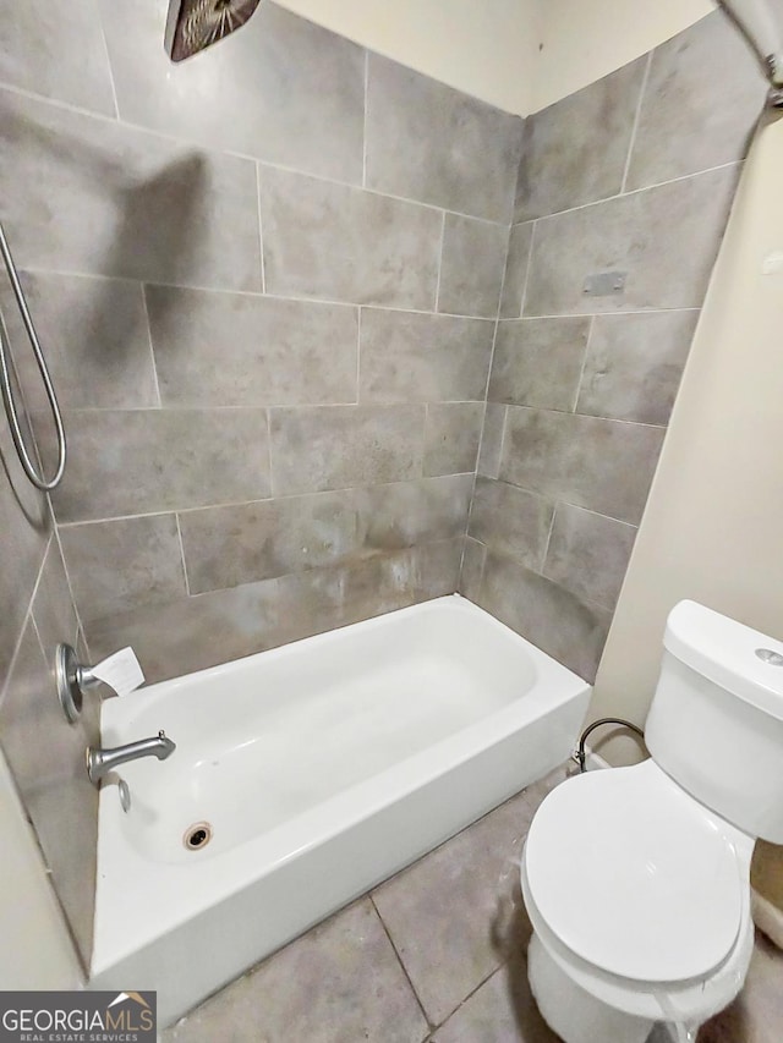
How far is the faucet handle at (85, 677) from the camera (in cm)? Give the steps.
Opposite edges: (56, 683), (144, 683)
Physical span ≈ 19.7 cm
Span in the image = 144 − 56 = 88 px
Focal length ≈ 420 px
Distance from the camera = focal length × physical span ÷ span in the image = 420 × 19.7 ÷ 88 = 94.0 cm
